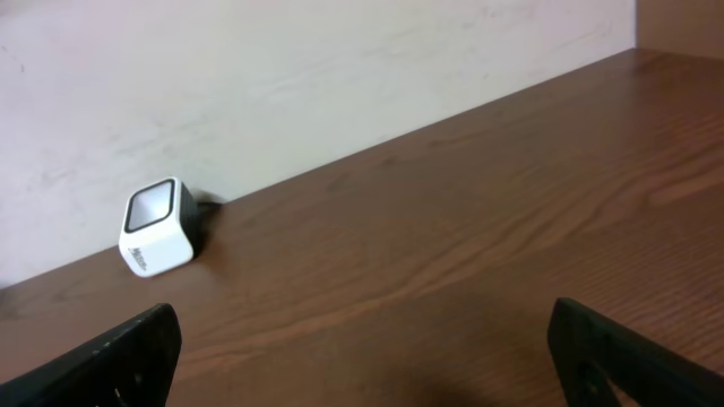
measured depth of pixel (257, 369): 310 mm.
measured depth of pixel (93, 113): 524 mm.
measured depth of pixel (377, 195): 490 mm.
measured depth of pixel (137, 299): 463 mm.
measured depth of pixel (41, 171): 550 mm.
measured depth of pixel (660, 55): 560 mm.
